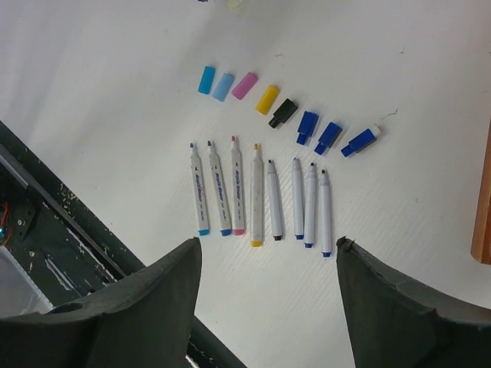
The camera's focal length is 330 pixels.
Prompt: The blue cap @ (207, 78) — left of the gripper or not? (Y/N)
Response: Y

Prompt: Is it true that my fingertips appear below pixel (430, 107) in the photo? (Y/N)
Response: Y.

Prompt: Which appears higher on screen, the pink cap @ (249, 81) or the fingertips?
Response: In the picture, the pink cap @ (249, 81) appears higher than the fingertips.

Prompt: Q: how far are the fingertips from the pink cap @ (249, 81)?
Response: 0.266 m from the fingertips.

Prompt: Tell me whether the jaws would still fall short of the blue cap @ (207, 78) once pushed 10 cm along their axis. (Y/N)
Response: Y

